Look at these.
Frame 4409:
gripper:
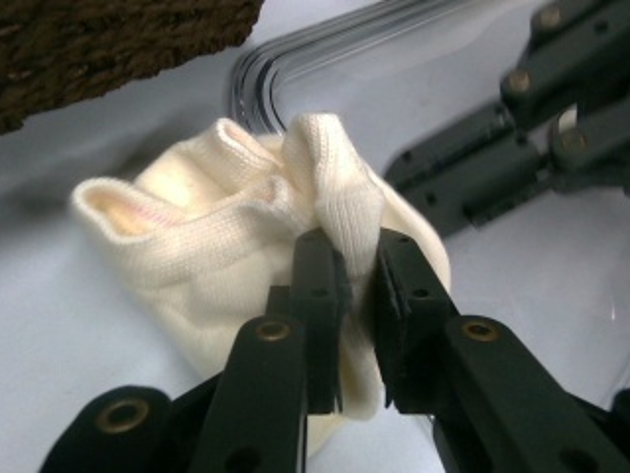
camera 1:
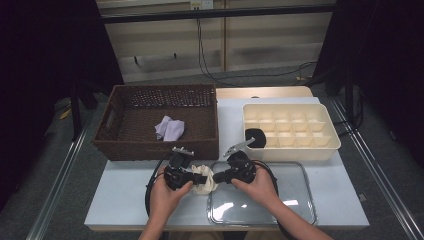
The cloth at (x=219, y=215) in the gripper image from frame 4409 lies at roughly 9.1 centimeters from the camera.
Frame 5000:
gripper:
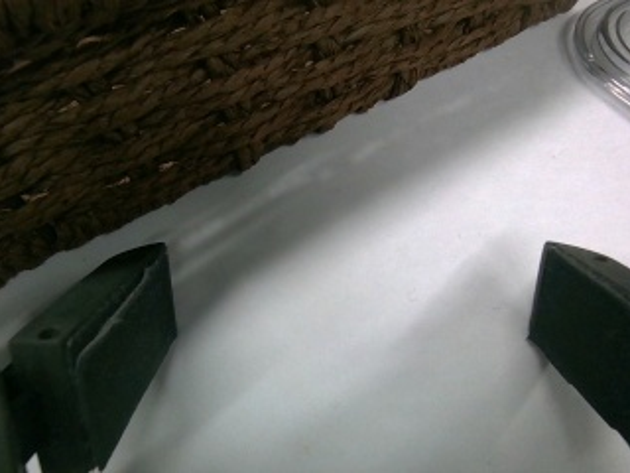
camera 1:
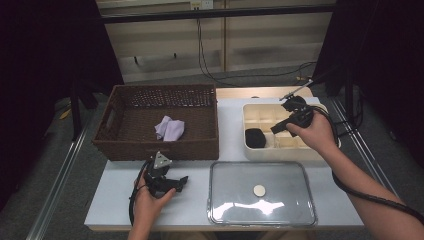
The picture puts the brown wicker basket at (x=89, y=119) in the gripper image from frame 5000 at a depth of 8.3 centimeters.
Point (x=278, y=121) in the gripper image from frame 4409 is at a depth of 14.6 centimeters.
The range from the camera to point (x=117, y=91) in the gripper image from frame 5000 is 8.2 centimeters.
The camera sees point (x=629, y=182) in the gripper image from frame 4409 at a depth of 10.5 centimeters.
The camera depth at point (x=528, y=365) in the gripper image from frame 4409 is 5.8 centimeters.
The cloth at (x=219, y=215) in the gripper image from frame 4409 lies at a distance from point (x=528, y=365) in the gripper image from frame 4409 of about 6.3 centimeters.
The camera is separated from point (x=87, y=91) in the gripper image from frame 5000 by 7.9 centimeters.
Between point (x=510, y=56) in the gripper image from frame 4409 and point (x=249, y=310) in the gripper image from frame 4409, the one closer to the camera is point (x=249, y=310) in the gripper image from frame 4409.
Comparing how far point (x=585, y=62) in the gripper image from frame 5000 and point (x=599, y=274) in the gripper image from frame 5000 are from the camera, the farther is point (x=585, y=62) in the gripper image from frame 5000.
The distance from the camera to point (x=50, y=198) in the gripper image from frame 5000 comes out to 9.0 centimeters.
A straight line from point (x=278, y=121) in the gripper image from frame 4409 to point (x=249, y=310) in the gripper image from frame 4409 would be 7.6 centimeters long.
